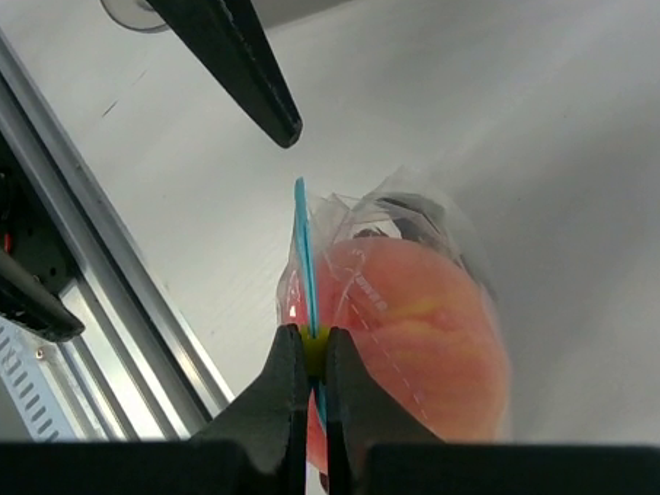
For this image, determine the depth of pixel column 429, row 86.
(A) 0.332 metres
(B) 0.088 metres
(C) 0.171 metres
A

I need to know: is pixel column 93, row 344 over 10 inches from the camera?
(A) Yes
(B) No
A

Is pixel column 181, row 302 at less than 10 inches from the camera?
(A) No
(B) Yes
A

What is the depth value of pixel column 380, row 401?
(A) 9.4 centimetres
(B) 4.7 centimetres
A

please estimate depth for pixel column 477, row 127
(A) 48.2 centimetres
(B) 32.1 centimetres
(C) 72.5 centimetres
B

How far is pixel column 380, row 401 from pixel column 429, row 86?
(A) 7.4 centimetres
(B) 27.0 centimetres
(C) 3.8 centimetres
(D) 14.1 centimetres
B

